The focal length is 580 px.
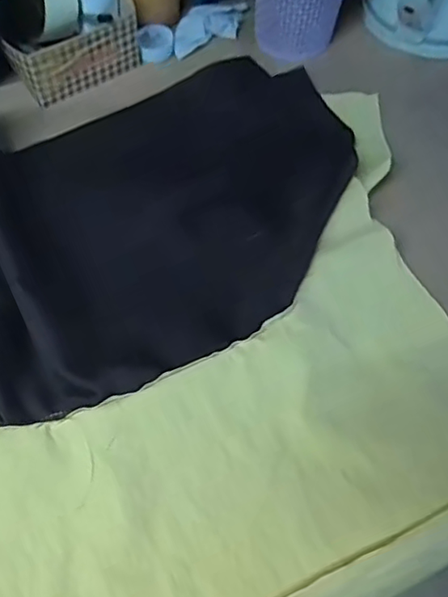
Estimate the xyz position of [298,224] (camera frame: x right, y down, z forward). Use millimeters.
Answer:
(59, -59, 479)

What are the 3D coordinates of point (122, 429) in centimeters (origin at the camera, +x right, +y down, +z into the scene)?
(-7.2, 9.2, 40.0)

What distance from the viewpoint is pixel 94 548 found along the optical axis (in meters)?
0.382

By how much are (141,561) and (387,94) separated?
1.627 ft

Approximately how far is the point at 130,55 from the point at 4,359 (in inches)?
14.17

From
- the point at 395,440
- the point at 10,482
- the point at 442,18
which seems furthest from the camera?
the point at 442,18

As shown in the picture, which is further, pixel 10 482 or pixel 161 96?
pixel 161 96

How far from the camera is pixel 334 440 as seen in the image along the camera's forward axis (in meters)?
0.431

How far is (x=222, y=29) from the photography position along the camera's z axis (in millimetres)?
647

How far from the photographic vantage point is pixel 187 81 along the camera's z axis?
23.77 inches

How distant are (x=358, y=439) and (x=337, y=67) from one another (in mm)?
411

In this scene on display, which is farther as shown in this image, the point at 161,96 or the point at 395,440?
the point at 161,96

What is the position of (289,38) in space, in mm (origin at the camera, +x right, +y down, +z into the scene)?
(65, -264, 610)

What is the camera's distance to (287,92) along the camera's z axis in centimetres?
59.1

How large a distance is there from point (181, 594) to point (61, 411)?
0.148 m

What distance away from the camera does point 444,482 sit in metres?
0.419

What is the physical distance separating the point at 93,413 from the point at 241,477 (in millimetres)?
114

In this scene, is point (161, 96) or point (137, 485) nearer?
point (137, 485)

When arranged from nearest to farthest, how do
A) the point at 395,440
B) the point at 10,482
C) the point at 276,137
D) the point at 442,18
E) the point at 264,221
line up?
1. the point at 10,482
2. the point at 395,440
3. the point at 264,221
4. the point at 276,137
5. the point at 442,18

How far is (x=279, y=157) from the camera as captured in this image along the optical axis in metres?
0.528

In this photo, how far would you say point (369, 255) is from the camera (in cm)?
48.5

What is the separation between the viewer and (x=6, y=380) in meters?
0.415

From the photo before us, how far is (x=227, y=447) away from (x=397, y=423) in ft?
0.417
